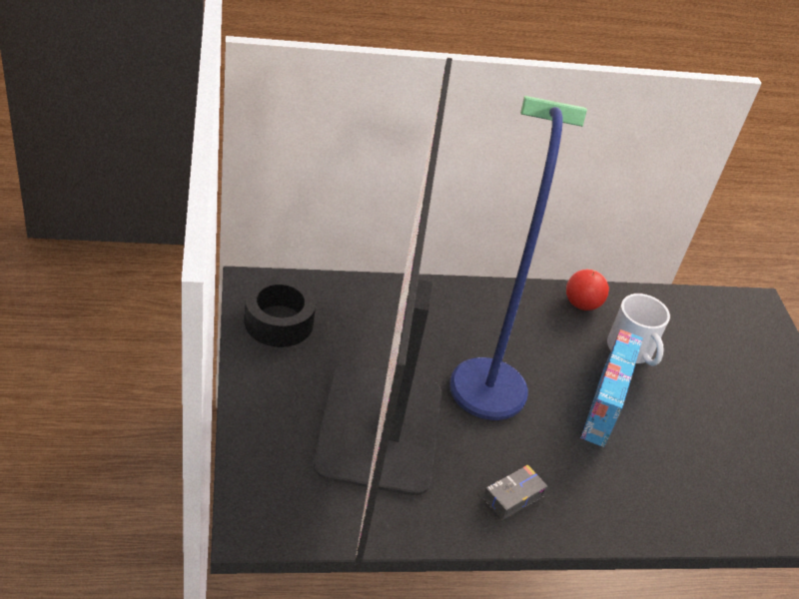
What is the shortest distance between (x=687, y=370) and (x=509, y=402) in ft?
1.119

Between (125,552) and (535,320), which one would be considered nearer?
(535,320)

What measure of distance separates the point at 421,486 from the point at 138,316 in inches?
57.56

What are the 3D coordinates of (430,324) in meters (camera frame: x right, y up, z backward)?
(0.052, -0.042, -1.662)

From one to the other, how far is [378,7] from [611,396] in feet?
9.780

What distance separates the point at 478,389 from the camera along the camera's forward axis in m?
1.547

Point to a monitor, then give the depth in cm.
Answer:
[367,384], 153.2 cm

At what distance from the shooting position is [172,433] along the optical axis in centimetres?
239.9

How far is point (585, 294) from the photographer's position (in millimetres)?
1699

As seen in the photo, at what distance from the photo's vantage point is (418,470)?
1.428 meters

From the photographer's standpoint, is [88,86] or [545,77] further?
[88,86]

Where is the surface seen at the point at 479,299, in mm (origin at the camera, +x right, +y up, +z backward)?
(139, 1, -1726)

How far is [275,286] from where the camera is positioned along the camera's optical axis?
63.40 inches

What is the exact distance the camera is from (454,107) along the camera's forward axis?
1932 mm

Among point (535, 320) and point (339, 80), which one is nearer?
point (535, 320)

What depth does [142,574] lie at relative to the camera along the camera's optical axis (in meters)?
2.122

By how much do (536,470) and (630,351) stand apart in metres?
0.243

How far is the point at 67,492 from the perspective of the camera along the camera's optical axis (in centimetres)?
224.0
